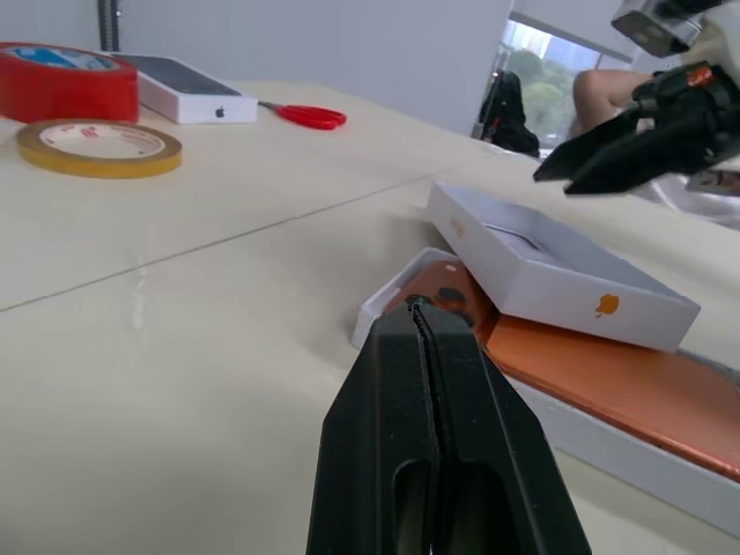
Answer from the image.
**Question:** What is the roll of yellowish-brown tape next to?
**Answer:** A thick roll of red tape.

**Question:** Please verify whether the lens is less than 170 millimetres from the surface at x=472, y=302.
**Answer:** nope

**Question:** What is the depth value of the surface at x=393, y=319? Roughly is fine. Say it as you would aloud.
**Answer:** eighty-two millimetres

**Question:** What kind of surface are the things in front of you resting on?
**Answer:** They are on a smooth, cream-coloured tabletop with a thin seam running across it.

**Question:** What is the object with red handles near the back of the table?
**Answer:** It looks like a pair of scissors.

